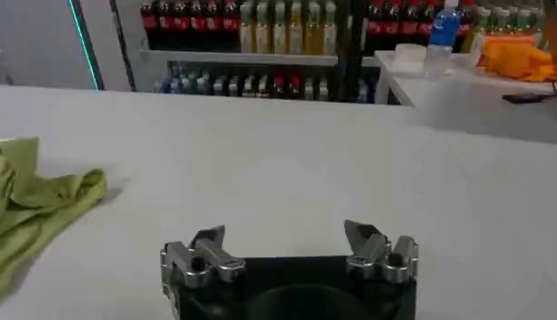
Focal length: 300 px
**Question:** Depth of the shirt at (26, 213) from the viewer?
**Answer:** Roughly 34.0 cm.

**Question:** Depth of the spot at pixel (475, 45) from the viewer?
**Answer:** Roughly 102.7 cm.

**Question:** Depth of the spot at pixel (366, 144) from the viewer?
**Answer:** Roughly 52.1 cm.

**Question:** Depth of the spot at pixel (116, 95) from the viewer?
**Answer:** Roughly 70.2 cm.

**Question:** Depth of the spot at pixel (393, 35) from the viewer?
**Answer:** Roughly 126.9 cm.

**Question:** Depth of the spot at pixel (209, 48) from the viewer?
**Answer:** Roughly 135.4 cm.

